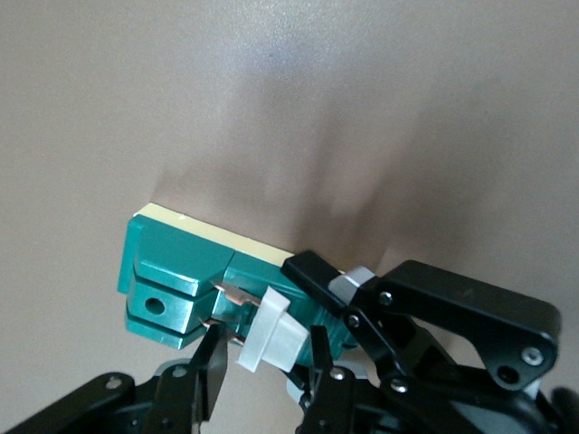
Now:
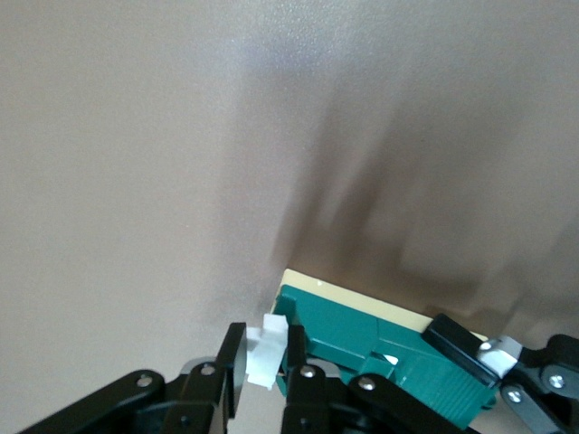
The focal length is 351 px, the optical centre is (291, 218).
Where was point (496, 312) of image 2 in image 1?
[365, 249]
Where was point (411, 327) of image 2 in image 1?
[270, 261]
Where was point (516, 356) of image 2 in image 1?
[361, 282]
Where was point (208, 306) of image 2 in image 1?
[76, 247]
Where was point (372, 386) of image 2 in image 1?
on the gripper
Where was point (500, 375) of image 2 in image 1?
[347, 303]
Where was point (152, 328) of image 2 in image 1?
[21, 274]
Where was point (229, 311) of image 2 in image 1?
[98, 252]
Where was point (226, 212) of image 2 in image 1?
[82, 139]
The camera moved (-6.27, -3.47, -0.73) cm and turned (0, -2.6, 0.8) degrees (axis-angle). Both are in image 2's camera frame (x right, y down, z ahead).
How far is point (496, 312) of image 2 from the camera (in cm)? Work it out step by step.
Same point in image 1: (365, 249)
Lens distortion: small
Corrected for the turn = (365, 249) rotated by (0, 2.6, -0.8) degrees = (382, 248)
Disparity in x = 382 - 496 = -114 px
Pixels from centre = 382 - 291 = 91 px
Depth = (focal length * move right - pixels from centre * move ahead) / disparity = (351 * (-6.27) - 91 * (-0.73)) / (-114) = (-2200.77 - (-66.43)) / (-114) = -2134.34 / (-114) = 18.7 cm
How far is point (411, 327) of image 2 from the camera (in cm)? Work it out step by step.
Same point in image 1: (270, 261)
Lens distortion: small
Corrected for the turn = (270, 261) rotated by (0, 2.6, -0.8) degrees = (287, 261)
Disparity in x = 287 - 411 = -124 px
Pixels from centre = 287 - 291 = -4 px
Depth = (focal length * move right - pixels from centre * move ahead) / disparity = (351 * (-6.27) - (-4) * (-0.73)) / (-124) = (-2200.77 - 2.92) / (-124) = -2203.69 / (-124) = 17.8 cm
